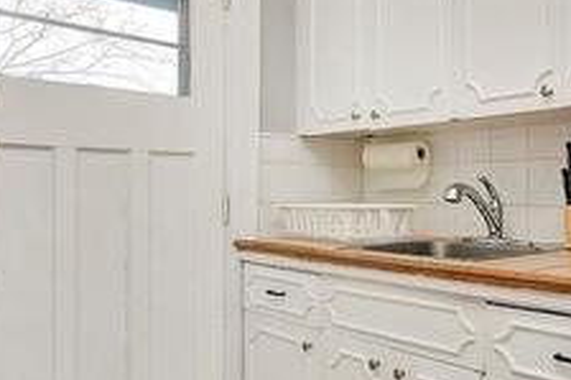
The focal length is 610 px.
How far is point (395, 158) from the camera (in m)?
2.276
